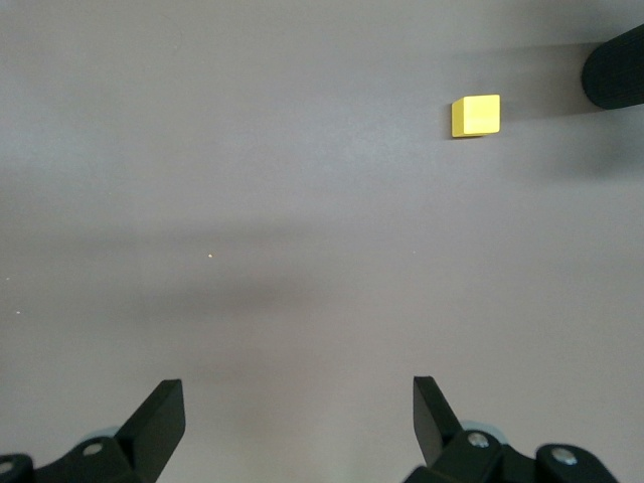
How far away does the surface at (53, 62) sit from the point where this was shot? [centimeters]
54.5 cm.
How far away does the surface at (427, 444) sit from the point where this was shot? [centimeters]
12.6 cm.
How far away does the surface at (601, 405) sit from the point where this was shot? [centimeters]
64.5 cm.
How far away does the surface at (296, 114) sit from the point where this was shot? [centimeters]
56.3 cm.
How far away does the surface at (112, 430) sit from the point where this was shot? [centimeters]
61.6 cm.
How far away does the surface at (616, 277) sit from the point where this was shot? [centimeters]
61.1 cm.
